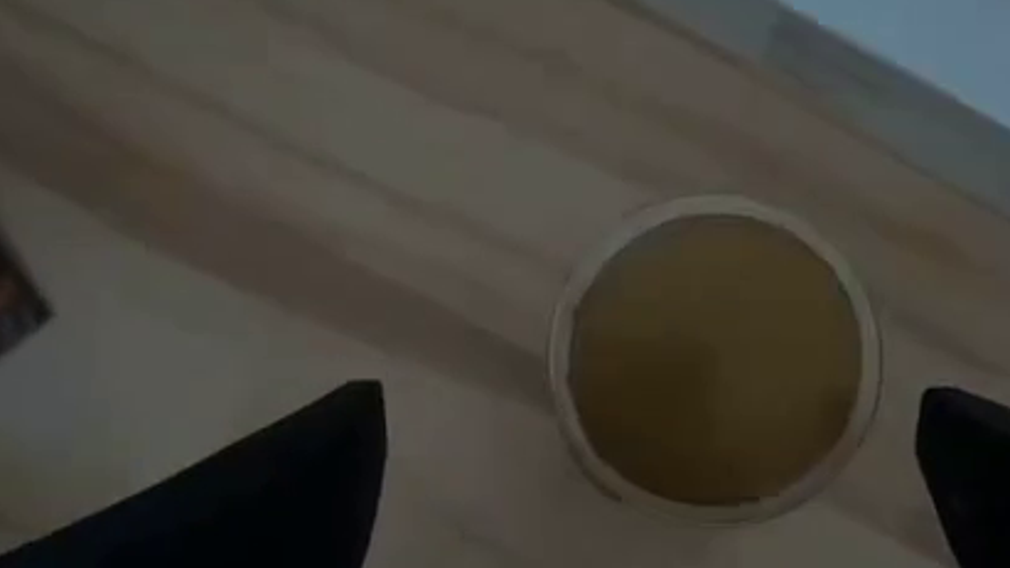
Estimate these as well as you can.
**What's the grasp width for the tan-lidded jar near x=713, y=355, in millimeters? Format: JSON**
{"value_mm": 57}

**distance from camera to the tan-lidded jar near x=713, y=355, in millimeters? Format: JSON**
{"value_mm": 138}

